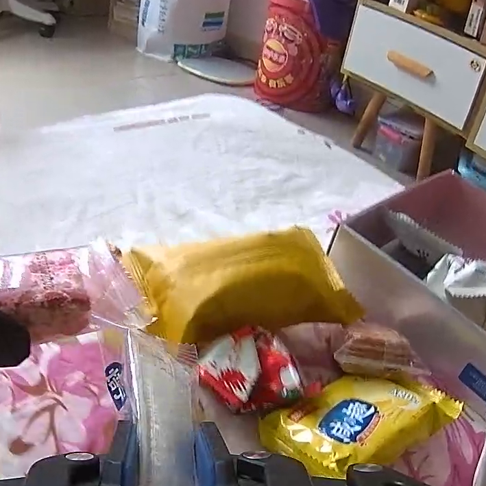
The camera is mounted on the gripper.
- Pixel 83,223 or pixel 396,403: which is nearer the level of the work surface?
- Pixel 83,223 is lower.
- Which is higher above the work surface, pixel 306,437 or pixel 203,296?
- Pixel 203,296 is higher.
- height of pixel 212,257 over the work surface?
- It's 5 centimeters up.
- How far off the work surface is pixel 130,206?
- It's 0 centimeters up.
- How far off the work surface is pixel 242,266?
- It's 5 centimeters up.
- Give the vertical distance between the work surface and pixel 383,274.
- It's 4 centimeters up.
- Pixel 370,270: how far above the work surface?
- It's 3 centimeters up.
